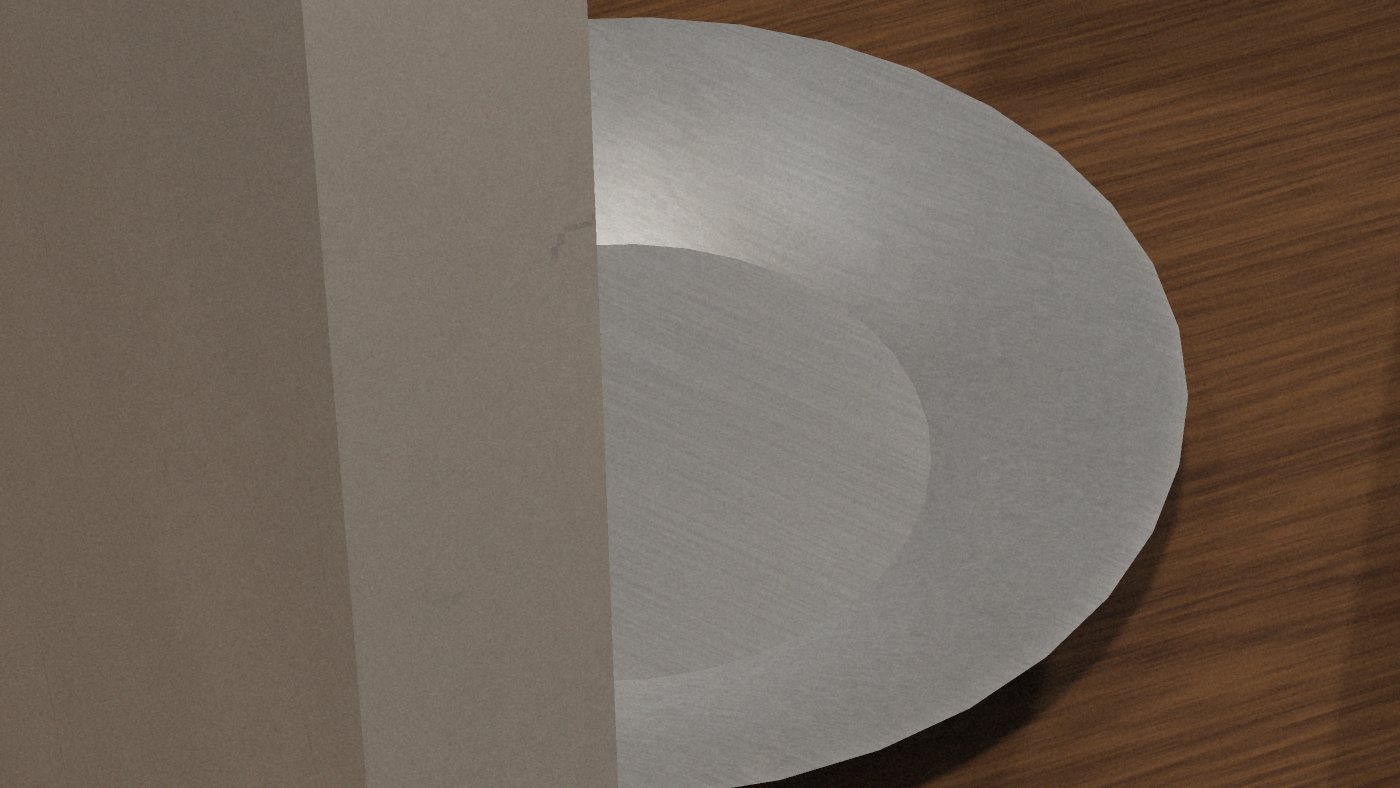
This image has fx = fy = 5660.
<question>whether the point at [880, 578] is farther from the viewer than the point at [198, 700]</question>
<answer>yep</answer>
<question>Guess how far the point at [714, 289] is from the lens. (Unit: cm)</question>
<answer>about 75.4 centimeters</answer>
<question>I want to know how far the point at [942, 195] is from the camera. (Unit: cm)</question>
<answer>about 75.4 centimeters</answer>
<question>Is the point at [1012, 630] nearer than 40 centimeters to the camera or not?</question>
<answer>nope</answer>
<question>how far away is the point at [962, 462] from the camera in this shot
(Unit: cm)</question>
<answer>about 72.5 centimeters</answer>
